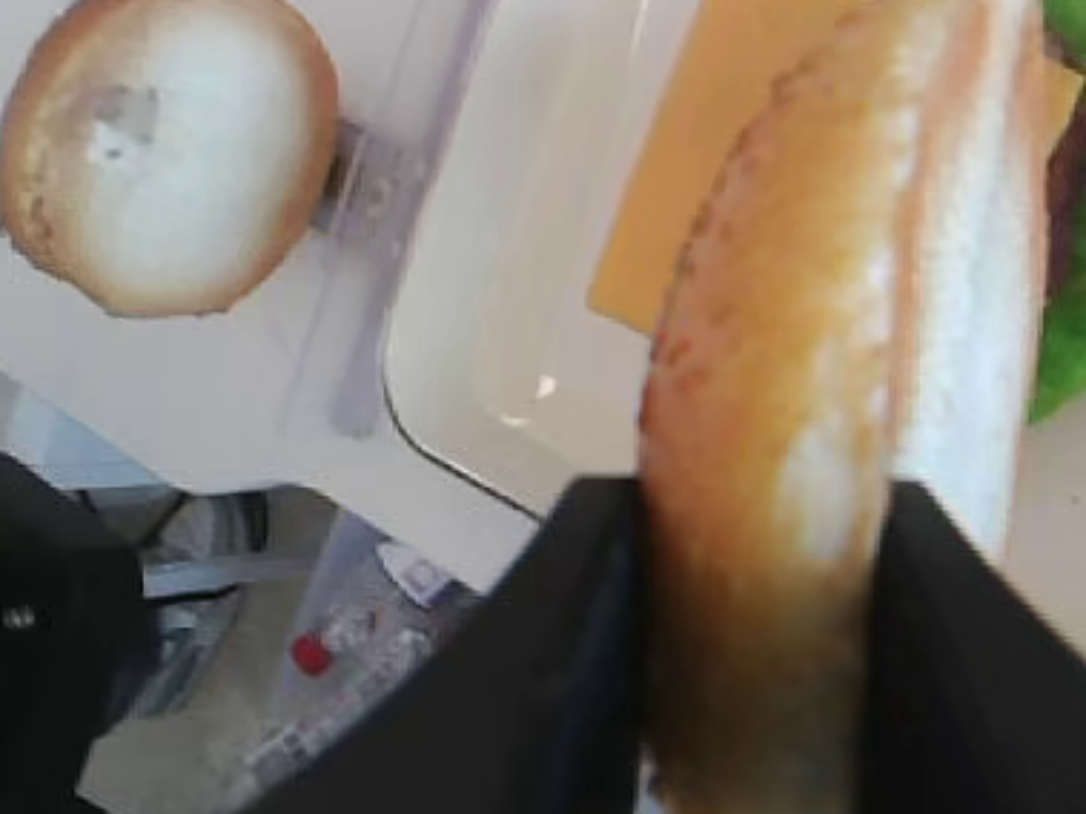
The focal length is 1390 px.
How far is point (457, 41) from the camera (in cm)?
40.6
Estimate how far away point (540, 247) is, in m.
0.387
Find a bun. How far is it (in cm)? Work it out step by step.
Location: (173, 116)
Edges: (23, 69), (310, 212)
Apparent span = sqrt((310 - 23)**2 + (212 - 69)**2) = 321 px
Physical span ~ 9.1 cm
Distance from the camera = focal length * physical span / apparent span = 1390 * 9.1 / 321 = 39.4 cm
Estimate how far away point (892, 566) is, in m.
0.102
